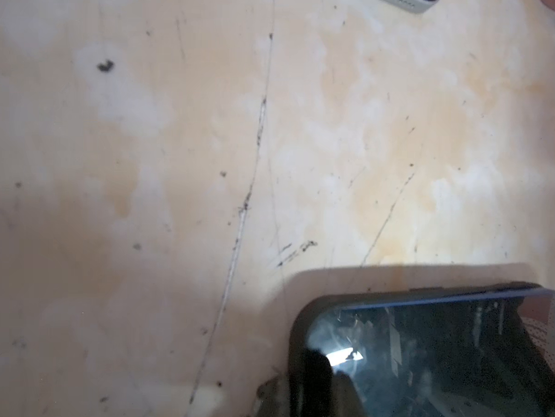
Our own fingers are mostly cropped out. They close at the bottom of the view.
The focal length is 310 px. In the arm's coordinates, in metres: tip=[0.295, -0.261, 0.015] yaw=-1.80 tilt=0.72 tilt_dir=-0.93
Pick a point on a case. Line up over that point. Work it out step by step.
Case: pixel (297, 336)
Spot straight below the gripper: (307, 398)
Gap right in the image ≈ -0.002 m
Gap up in the image ≈ 0.017 m
Image right, in the arm's axes = (cos(yaw), sin(yaw)) = (cos(-1.80), sin(-1.80)) = (-0.227, -0.974)
Image up, in the arm's axes = (-sin(yaw), cos(yaw)) = (0.974, -0.227)
Move = gap right × image right + gap up × image up = -0.002 × (-0.227, -0.974) + 0.017 × (0.974, -0.227) = (0.017, -0.002) m
Goal = tip + move = (0.295, -0.261) + (0.017, -0.002) = (0.312, -0.263) m
Distance to move = √(0.017² + (-0.002)²) = 0.017 m
Already lined up (within 0.02 m)? 0.017 < 0.02, so yes
